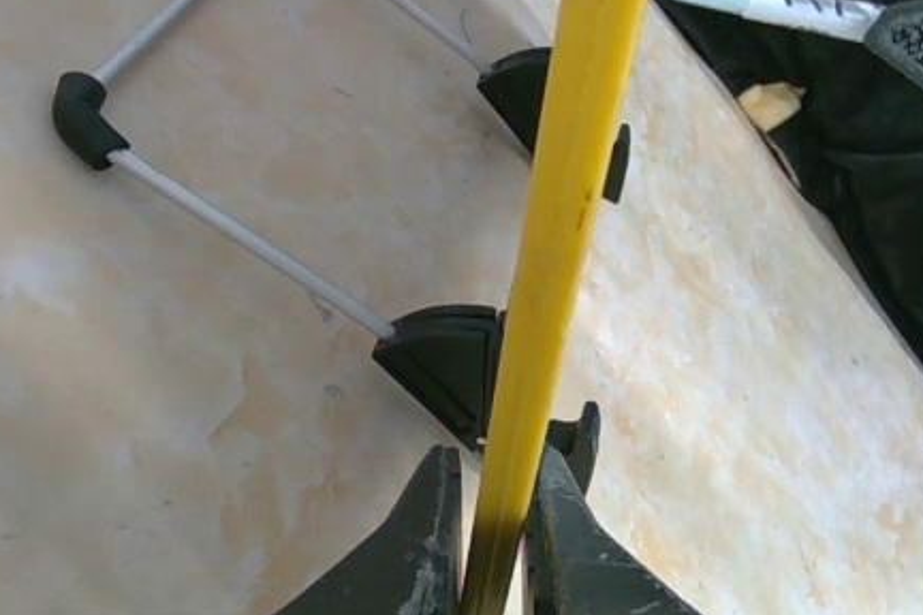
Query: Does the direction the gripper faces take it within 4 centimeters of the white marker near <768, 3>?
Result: no
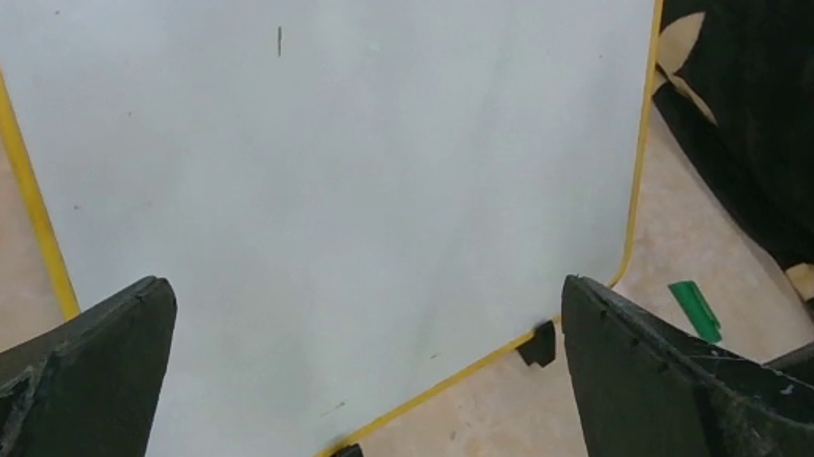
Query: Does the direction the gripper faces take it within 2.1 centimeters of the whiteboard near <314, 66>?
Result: no
